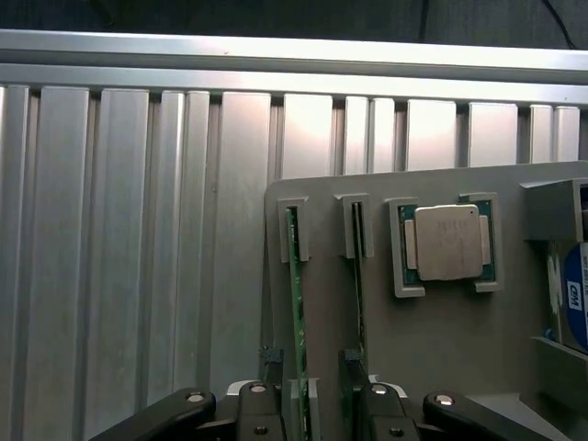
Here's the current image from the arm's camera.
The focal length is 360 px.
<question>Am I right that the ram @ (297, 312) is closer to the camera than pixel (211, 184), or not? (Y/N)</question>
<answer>Y</answer>
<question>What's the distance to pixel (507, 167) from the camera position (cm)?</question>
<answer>22.6 centimetres</answer>
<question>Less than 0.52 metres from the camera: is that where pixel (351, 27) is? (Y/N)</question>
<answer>N</answer>
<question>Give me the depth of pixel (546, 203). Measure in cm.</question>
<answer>20.6 centimetres</answer>
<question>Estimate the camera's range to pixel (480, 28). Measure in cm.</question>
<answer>113.5 centimetres</answer>
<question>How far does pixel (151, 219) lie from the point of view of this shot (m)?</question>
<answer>0.235 metres</answer>
